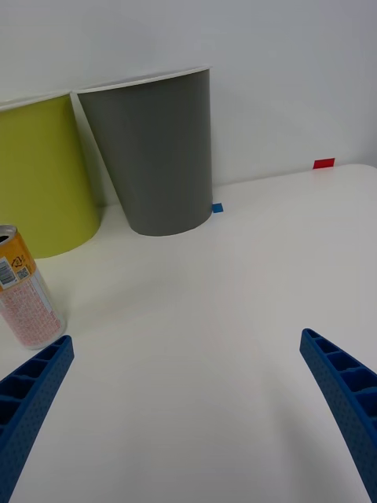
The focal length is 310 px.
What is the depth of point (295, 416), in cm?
24.0
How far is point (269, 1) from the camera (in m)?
0.49
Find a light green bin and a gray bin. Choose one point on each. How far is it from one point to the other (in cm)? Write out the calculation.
Light green bin: at (40, 177), depth: about 44.7 cm
Gray bin: at (153, 153), depth: about 42.2 cm
Gap across the image: about 16.9 cm
Depth gap = 44.7 - 42.2 = 2.5 cm
Distance = sqrt(gap across the image^2 + depth gap^2) = sqrt(16.9^2 + 2.5^2) = 17.1 cm
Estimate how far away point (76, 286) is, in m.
0.43
